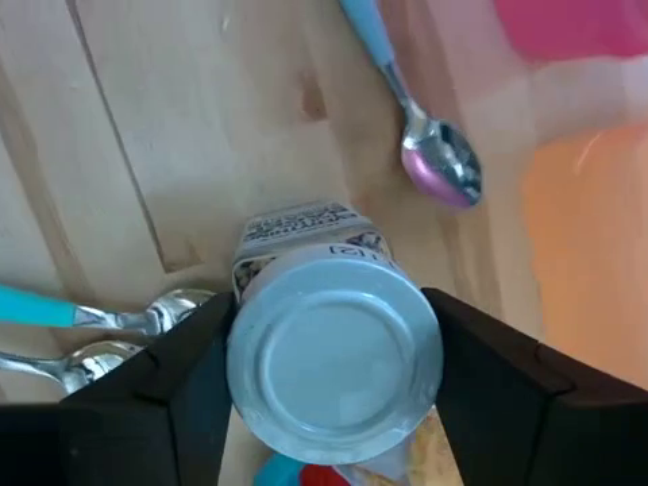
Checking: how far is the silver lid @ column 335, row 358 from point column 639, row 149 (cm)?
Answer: around 19.9 centimetres
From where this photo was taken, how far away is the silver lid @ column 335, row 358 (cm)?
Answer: around 8.9 centimetres
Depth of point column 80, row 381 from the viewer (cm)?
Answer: around 18.1 centimetres
